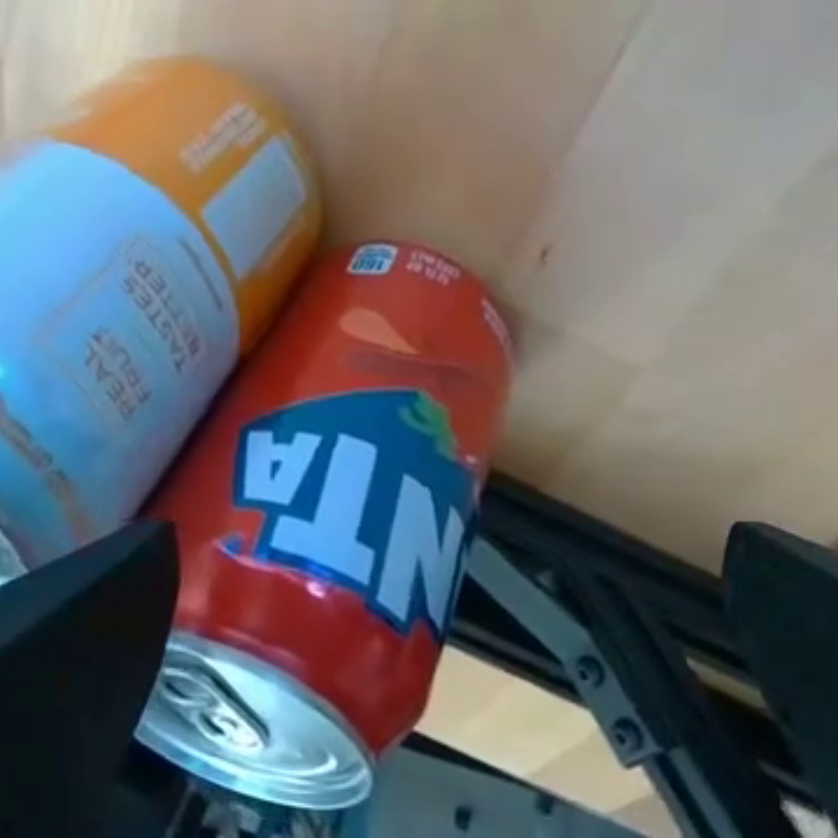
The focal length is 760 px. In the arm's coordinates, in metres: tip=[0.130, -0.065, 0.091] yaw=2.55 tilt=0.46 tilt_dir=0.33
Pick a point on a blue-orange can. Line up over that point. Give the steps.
Blue-orange can: pixel (38, 315)
Where the gripper would land: (525, 229)
Offset right in the picture ≈ -0.066 m
Offset up in the picture ≈ 0.023 m (as if seen from straight overhead; perspective puts the point's pixel below the landing spot)
Picture right, in the arm's axes = (cos(yaw), sin(yaw)) = (cos(2.55), sin(2.55)) = (-0.830, 0.558)
Picture up, in the arm's axes = (-sin(yaw), cos(yaw)) = (-0.558, -0.830)
Move = offset right × picture right + offset up × picture up = -0.066 × (-0.830, 0.558) + 0.023 × (-0.558, -0.830) = (0.042, -0.056) m
New position = tip + move = (0.130, -0.065) + (0.042, -0.056) = (0.172, -0.121) m
Length of the move = √(0.042² + (-0.056)²) = 0.070 m
Lined up to begin with (within 0.02 m)? 0.070 ≥ 0.02, so no
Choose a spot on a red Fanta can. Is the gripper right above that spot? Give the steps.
Red Fanta can: pixel (348, 524)
Where the gripper would land: (525, 229)
Offset right in the picture ≈ -0.018 m
Offset up in the picture ≈ -0.016 m
Picture right, in the arm's axes = (cos(yaw), sin(yaw)) = (cos(2.55), sin(2.55)) = (-0.830, 0.558)
Picture up, in the arm's axes = (-sin(yaw), cos(yaw)) = (-0.558, -0.830)
Move = offset right × picture right + offset up × picture up = -0.018 × (-0.830, 0.558) + (-0.016) × (-0.558, -0.830) = (0.024, 0.003) m
New position = tip + move = (0.130, -0.065) + (0.024, 0.003) = (0.154, -0.062) m
Length of the move = √(0.024² + 0.003²) = 0.024 m
Lined up (within 0.02 m)? 0.024 ≥ 0.02, so no
